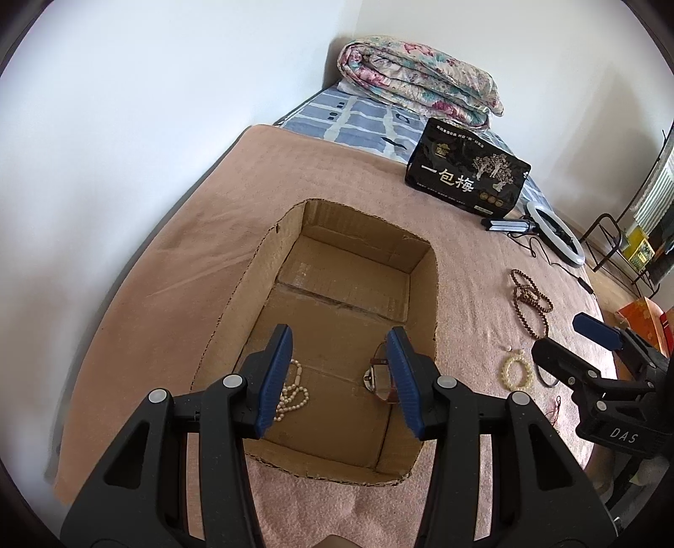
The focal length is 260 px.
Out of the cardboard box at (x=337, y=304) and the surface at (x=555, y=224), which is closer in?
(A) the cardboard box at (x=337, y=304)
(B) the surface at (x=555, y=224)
A
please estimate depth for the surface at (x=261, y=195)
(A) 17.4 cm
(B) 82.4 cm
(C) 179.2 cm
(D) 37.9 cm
D
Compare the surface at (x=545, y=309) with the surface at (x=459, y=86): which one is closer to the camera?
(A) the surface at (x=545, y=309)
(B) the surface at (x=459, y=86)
A
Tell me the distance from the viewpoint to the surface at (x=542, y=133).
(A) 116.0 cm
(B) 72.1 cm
A
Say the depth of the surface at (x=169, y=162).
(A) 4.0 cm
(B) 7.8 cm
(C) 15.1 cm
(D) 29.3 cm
D
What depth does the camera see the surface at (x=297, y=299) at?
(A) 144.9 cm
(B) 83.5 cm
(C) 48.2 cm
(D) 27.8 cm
D
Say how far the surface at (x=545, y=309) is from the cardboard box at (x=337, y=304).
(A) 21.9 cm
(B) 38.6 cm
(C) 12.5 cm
B
